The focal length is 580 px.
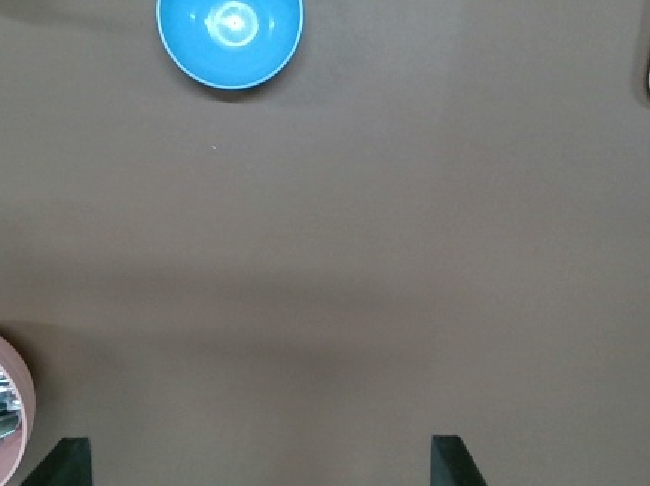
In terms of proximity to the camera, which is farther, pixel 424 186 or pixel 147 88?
pixel 424 186

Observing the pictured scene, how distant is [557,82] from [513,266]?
0.660 ft

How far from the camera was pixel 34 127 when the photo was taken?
570 mm

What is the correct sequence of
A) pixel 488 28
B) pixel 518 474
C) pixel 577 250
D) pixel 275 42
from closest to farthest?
pixel 275 42 → pixel 488 28 → pixel 577 250 → pixel 518 474

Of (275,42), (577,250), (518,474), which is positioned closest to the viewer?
(275,42)

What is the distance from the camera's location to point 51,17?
0.551 meters

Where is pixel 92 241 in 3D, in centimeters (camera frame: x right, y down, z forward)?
(-24.6, -0.2, 59.9)

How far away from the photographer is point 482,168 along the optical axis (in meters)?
0.621

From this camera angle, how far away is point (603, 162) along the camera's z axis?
632mm

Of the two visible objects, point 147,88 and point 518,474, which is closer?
point 147,88

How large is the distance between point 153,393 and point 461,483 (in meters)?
0.571

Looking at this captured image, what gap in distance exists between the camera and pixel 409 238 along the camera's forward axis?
629 mm

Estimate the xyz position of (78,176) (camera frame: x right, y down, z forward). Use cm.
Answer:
(-25.7, -7.0, 58.4)

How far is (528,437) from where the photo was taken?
0.690 meters

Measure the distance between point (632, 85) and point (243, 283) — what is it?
18.30 inches

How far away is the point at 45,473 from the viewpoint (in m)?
0.127

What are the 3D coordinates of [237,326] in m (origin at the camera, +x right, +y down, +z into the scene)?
(-0.097, 0.091, 0.631)

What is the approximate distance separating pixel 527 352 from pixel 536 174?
0.203 m

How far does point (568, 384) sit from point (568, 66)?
0.357 meters

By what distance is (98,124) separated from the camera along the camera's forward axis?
575 mm

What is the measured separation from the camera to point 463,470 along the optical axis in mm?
130

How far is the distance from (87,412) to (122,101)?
0.345 metres
